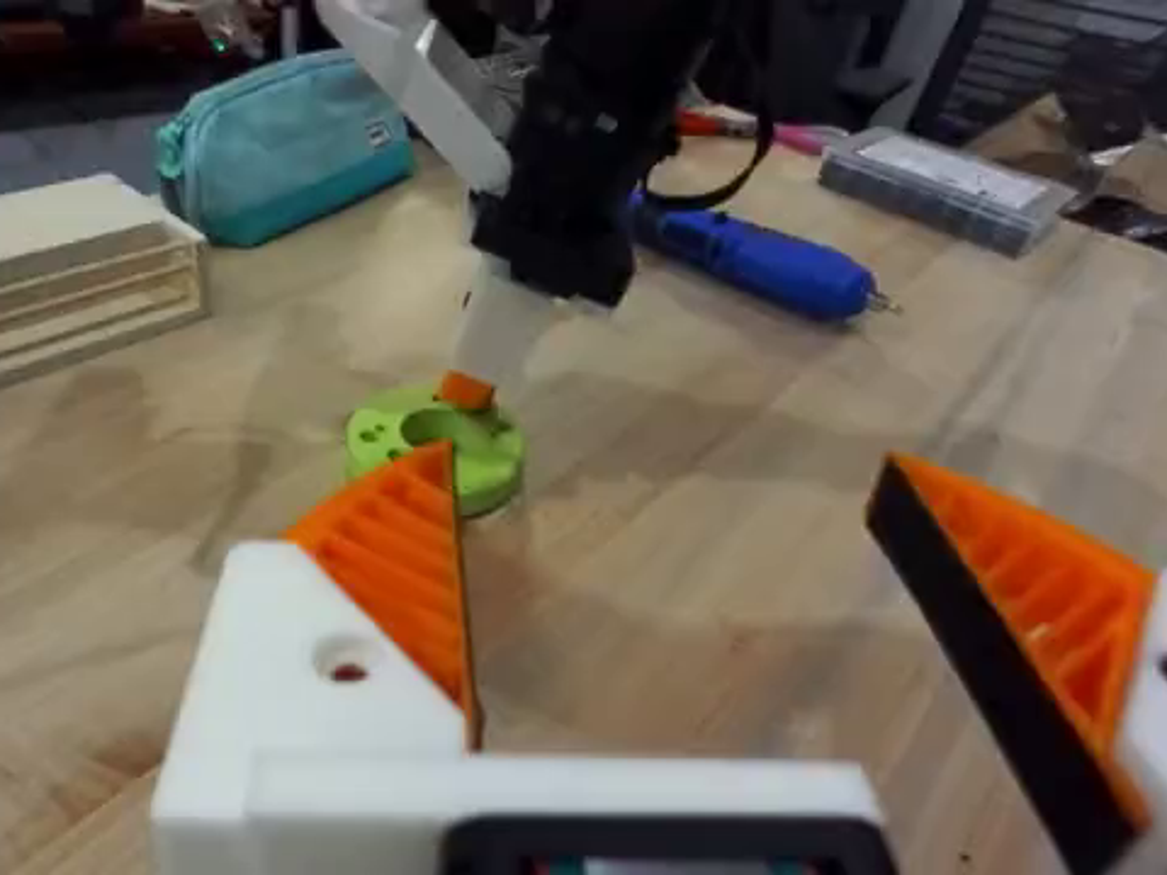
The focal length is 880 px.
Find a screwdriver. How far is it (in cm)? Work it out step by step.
Position in the image: (776, 266)
Endpoints: (748, 289), (770, 232)
Apparent size = √((770 - 748)² + (289 - 232)²) = 61 px
True size ≈ 4.1 cm
Depth = focal length · true size / apparent size = 880 · 4.1 / 61 = 59.1 cm
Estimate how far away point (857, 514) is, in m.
0.455
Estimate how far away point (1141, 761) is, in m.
0.112
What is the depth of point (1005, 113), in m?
1.541
